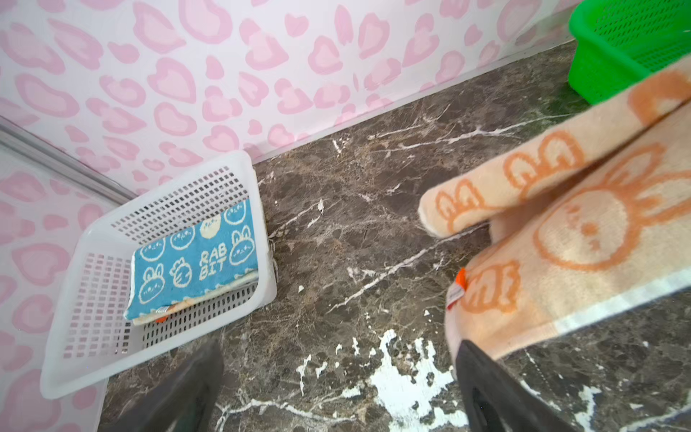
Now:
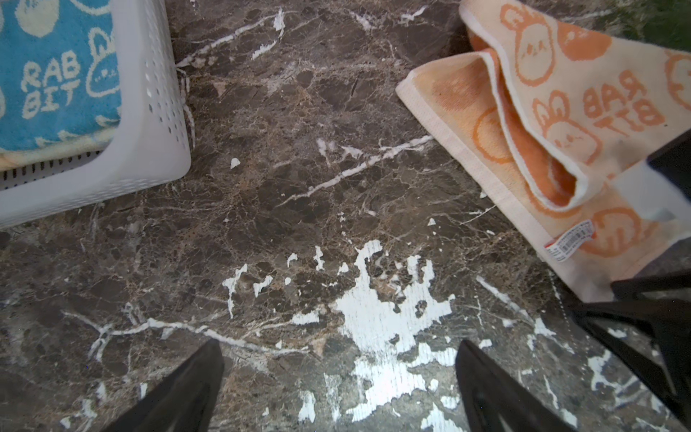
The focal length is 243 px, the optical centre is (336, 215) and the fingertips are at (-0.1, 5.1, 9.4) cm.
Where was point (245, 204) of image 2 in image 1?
[308, 314]
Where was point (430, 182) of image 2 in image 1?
[421, 286]
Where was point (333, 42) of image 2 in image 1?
[350, 211]
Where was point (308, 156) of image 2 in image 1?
[343, 279]
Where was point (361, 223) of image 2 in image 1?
[380, 318]
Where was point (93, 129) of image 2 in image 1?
[231, 281]
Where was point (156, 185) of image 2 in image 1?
[259, 307]
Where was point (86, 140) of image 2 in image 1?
[226, 287]
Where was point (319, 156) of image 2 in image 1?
[349, 277]
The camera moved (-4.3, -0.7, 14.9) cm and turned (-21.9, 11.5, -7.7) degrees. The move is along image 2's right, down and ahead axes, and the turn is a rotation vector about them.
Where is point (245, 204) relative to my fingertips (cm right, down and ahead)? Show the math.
In image 1: (308, 314)
Lens distortion: small
Without the rotation = (308, 314) rotated by (21.9, -11.5, 7.7) degrees = (254, 211)
Disparity in x = 254 - 245 = 9 px, too small to triangulate
Depth ≈ 22.7 cm
Right of the camera = (x - centre x) · depth / focal length = (245 - 336) · 22.7 / 243 = -8.5 cm
Down from the camera = (y - centre y) · depth / focal length = (204 - 215) · 22.7 / 243 = -1.0 cm
Offset = (right, down, depth) - fingertips = (-8.5, -1.0, 22.7) - (-0.1, 5.1, 9.4) = (-8.4, -6.1, 13.3) cm
Between the fingers? no
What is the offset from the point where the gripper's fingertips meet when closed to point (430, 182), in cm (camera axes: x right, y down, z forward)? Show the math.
In image 1: (421, 286)
Lens distortion: small
Without the rotation = (421, 286) rotated by (21.9, -11.5, 7.7) degrees = (363, 197)
Disparity in x = 363 - 430 = -67 px
Pixels from centre = 363 - 336 = 27 px
Depth = (focal length · move right - pixels from centre · move ahead) / disparity = (243 · (-4.3) - 27 · 14.9) / (-67) = (-1044.9 - 402.3) / (-67) = -1447.2 / (-67) = 21.6 cm
Right of the camera ≈ 8.4 cm
Down from the camera ≈ -2.7 cm
Offset = (right, down, depth) - fingertips = (8.4, -2.7, 21.6) - (-0.1, 5.1, 9.4) = (8.5, -7.8, 12.2) cm
Between the fingers? no
